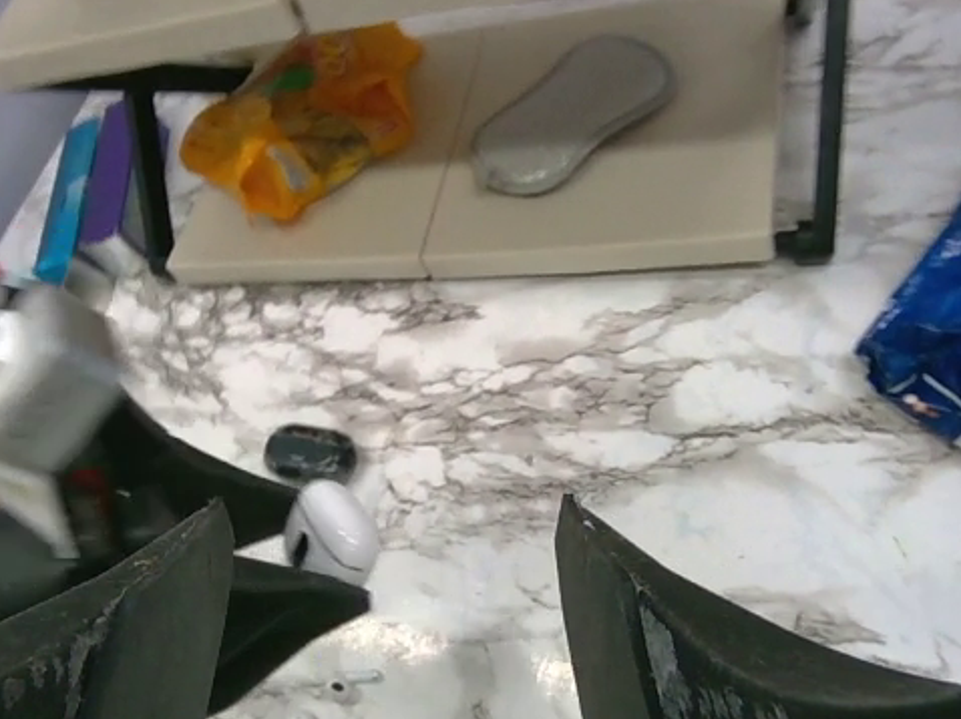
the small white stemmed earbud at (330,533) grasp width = 3.9 centimetres
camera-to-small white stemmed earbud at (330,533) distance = 32.3 centimetres
